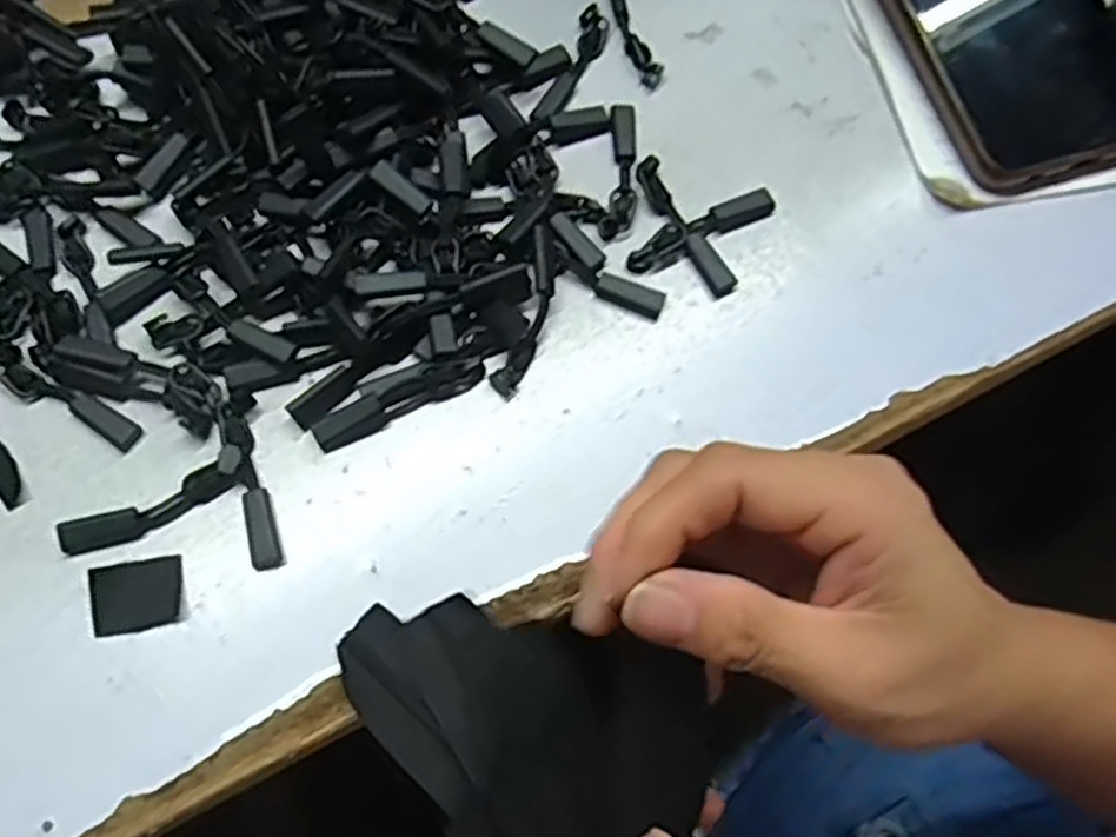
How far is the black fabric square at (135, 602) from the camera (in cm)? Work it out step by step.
Opposite edges: (90, 602), (183, 589)
Physical size ≈ 2.8 cm
Apparent size = sqrt((183 - 90)^2 + (602 - 589)^2) = 94 px
Focal length ≈ 840 px
Depth = focal length * physical size / apparent size = 840 * 2.8 / 94 = 25.0 cm
